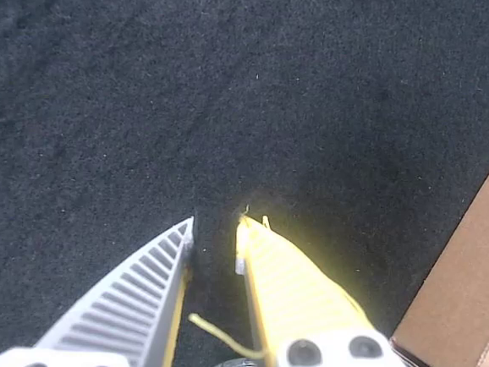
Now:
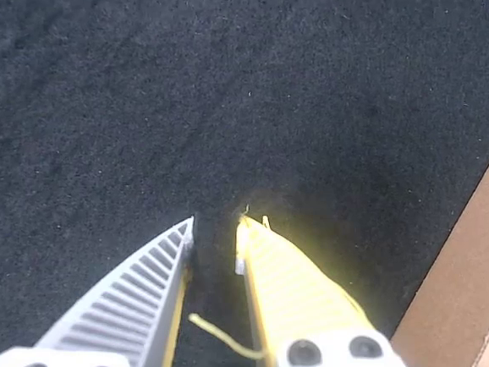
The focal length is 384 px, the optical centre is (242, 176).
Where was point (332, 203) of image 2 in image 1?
[341, 189]
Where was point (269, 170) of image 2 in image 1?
[276, 155]
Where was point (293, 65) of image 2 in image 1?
[302, 47]
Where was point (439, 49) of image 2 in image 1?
[453, 31]
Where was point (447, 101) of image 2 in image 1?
[460, 85]
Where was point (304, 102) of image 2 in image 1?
[314, 86]
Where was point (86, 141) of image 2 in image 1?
[90, 124]
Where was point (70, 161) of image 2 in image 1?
[74, 144]
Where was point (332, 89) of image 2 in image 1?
[342, 72]
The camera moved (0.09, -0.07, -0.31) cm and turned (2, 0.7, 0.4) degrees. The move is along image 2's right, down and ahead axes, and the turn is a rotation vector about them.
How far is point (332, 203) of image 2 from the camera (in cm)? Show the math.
Match in image 1: (341, 189)
Lens distortion: small
With the camera's turn undone = (341, 189) rotated by (-2, -0.7, -0.4) degrees = (336, 202)
Shift in x = 336 - 332 = 4 px, too small to triangulate
Estimated depth ≈ 17.7 cm
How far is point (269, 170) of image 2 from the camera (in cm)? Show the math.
Match in image 1: (276, 155)
Lens distortion: small
With the camera's turn undone = (276, 155) rotated by (-2, -0.7, -0.4) degrees = (271, 168)
Shift in x = 271 - 269 = 2 px, too small to triangulate
Estimated depth ≈ 17.0 cm
